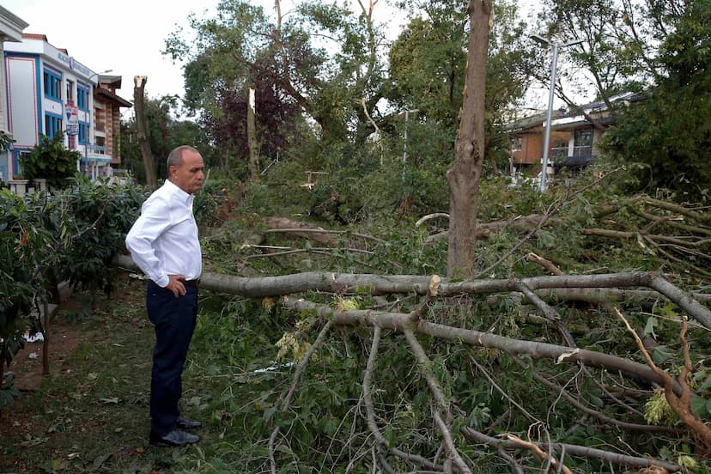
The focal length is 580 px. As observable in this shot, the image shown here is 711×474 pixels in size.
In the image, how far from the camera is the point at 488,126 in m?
20.0

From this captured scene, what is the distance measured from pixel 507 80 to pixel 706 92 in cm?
871

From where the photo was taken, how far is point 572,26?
679 inches

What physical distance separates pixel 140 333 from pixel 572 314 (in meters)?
3.95

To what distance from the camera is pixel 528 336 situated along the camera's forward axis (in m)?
3.45

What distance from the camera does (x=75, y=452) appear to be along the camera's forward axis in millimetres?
3346

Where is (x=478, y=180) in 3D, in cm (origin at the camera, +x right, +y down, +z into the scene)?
(91, -41, 429)

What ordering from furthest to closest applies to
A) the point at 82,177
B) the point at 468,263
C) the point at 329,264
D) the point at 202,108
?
the point at 202,108, the point at 82,177, the point at 329,264, the point at 468,263

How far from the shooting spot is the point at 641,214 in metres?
5.86

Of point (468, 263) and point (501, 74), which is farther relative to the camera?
point (501, 74)

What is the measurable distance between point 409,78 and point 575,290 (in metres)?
14.7

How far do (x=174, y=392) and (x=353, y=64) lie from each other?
17210mm

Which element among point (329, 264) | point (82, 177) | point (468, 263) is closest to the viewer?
point (468, 263)

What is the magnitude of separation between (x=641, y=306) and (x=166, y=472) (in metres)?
2.89

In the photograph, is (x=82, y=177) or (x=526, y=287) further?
(x=82, y=177)

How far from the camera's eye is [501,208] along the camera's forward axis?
7.27 meters

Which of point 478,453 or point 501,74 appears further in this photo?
point 501,74

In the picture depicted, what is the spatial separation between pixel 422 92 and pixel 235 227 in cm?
1151

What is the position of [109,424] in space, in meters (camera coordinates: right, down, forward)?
(-1.57, 1.19, 3.71)

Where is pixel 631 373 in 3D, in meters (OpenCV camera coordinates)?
(1.12, 0.55, 2.35)

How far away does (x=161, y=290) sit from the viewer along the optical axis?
341cm

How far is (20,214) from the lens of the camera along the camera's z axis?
12.2 ft

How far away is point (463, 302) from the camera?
3336 mm
